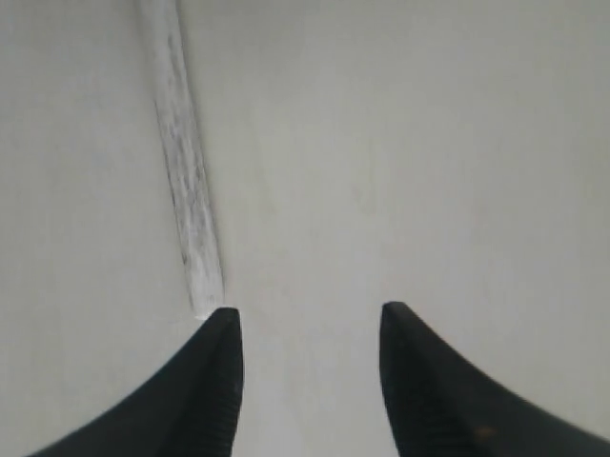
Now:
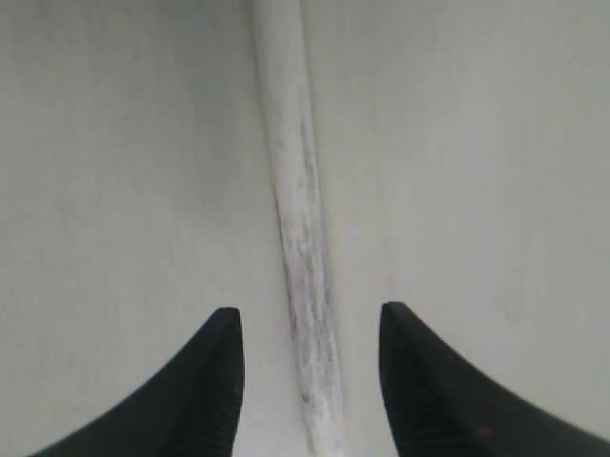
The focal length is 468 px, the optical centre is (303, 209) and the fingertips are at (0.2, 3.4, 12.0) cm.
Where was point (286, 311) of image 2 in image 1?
[167, 185]
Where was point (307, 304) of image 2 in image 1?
[180, 177]
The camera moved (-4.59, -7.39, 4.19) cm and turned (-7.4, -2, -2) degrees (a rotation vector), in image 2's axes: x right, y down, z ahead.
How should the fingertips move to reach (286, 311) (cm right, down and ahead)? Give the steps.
Match in image 1: (167, 185)
Lens distortion: small
Corrected for the turn = (167, 185) rotated by (7.4, 2, 2) degrees = (185, 120)
Disparity in y = 120 - 311 = -191 px
Pixels from centre = 120 - 209 = -89 px
Depth = (focal length × move down - pixels from centre × move ahead) / disparity = (468 × (-7.39) - (-89) × 4.19) / (-191) = (-3458.52 - (-372.91)) / (-191) = -3085.61 / (-191) = 16.2 cm
Right of the camera = (x - centre x) × depth / focal length = (286 - 303) × 16.2 / 468 = -0.6 cm
Down from the camera = (y - centre y) × depth / focal length = (311 - 209) × 16.2 / 468 = 3.5 cm
From the fingertips = (right, down, depth) - fingertips = (-0.6, 3.5, 16.2) - (0.2, 3.4, 12.0) = (-0.8, 0.1, 4.2) cm
Would closing now pinch that exact spot? no
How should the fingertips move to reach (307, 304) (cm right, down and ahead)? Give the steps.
Match in image 1: (180, 177)
Lens distortion: small
Corrected for the turn = (180, 177) rotated by (7.4, 2, 2) degrees = (198, 112)
Disparity in y = 112 - 304 = -192 px
Pixels from centre = 112 - 209 = -97 px
Depth = (focal length × move down - pixels from centre × move ahead) / disparity = (468 × (-7.39) - (-97) × 4.19) / (-192) = (-3458.52 - (-406.43)) / (-192) = -3052.09 / (-192) = 15.9 cm
Right of the camera = (x - centre x) × depth / focal length = (307 - 303) × 15.9 / 468 = 0.1 cm
Down from the camera = (y - centre y) × depth / focal length = (304 - 209) × 15.9 / 468 = 3.2 cm
From the fingertips = (right, down, depth) - fingertips = (0.1, 3.2, 15.9) - (0.2, 3.4, 12.0) = (-0.1, -0.2, 3.9) cm
Would closing now pinch that exact spot? no
